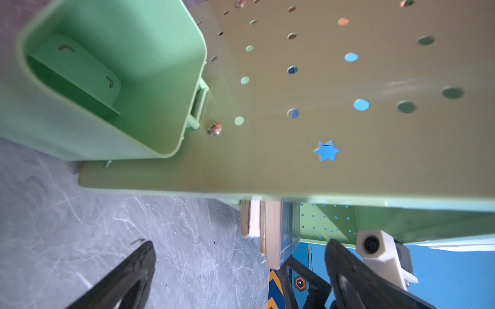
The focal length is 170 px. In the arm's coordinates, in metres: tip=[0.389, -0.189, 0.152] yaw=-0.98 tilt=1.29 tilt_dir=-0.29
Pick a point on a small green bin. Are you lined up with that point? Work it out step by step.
Small green bin: pixel (107, 80)
Going straight down, the gripper lands at: (85, 229)
Offset right in the picture ≈ -0.006 m (as if seen from straight overhead; perspective puts the point's pixel right of the landing spot)
Offset up in the picture ≈ 0.120 m
Picture right, in the arm's axes = (cos(yaw), sin(yaw)) = (cos(-0.98), sin(-0.98)) = (0.557, -0.830)
Picture up, in the arm's axes = (-sin(yaw), cos(yaw)) = (0.830, 0.557)
Move = offset right × picture right + offset up × picture up = -0.006 × (0.557, -0.830) + 0.120 × (0.830, 0.557) = (0.096, 0.072) m
New position = tip + move = (0.389, -0.189) + (0.096, 0.072) = (0.485, -0.117) m
Length of the move = √(0.096² + 0.072²) = 0.120 m
Lined up (within 0.02 m)? 0.120 ≥ 0.02, so no
